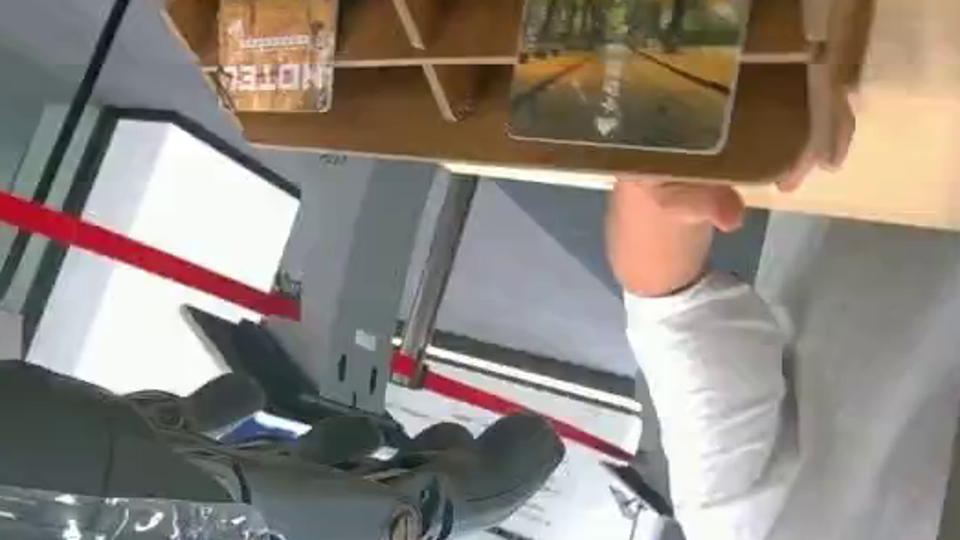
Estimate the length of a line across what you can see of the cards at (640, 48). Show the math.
Actual size ≈ 5.1 cm
Opposite edges: (521, 37), (740, 58)
Size in the image = √((740 - 521)² + (58 - 37)²) = 220 px
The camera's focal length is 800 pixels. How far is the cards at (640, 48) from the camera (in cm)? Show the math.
Depth = focal length × actual size / size in the image = 800 × 5.1 / 220 = 18.5 cm
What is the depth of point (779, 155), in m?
0.184
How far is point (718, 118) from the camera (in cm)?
17.0
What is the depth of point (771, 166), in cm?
18.5
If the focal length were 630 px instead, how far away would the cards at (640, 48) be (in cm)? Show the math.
Depth = focal length × actual size / size in the image = 630 × 5.1 / 220 = 14.6 cm
